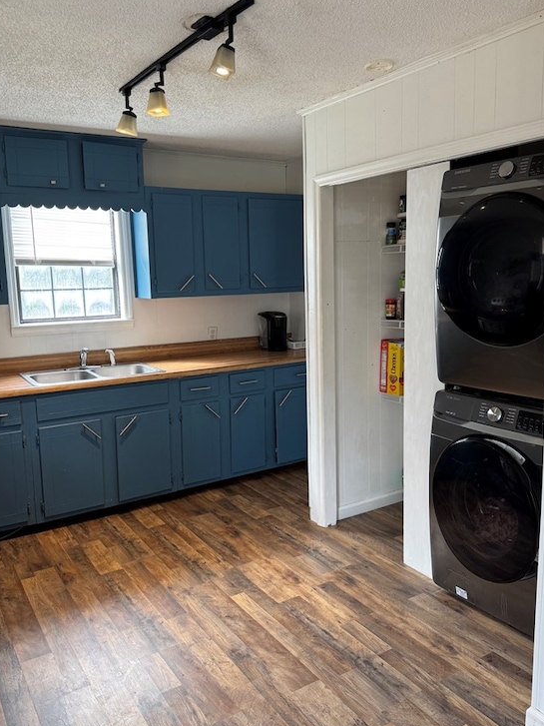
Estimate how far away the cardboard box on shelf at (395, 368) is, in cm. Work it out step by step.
Endpoints: (395, 341), (395, 396)
Actual size ≈ 33.6 cm
Size in pixels = 396 − 341 = 55 px
Focal length ≈ 570 px
Distance = focal length × actual size ÷ size in pixels = 570 × 33.6 ÷ 55 = 348.2 cm
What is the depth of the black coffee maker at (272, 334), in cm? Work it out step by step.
Endpoints: (272, 311), (272, 352)
Actual size ≈ 33.6 cm
Size in pixels = 352 − 311 = 41 px
Distance = focal length × actual size ÷ size in pixels = 570 × 33.6 ÷ 41 = 467.1 cm
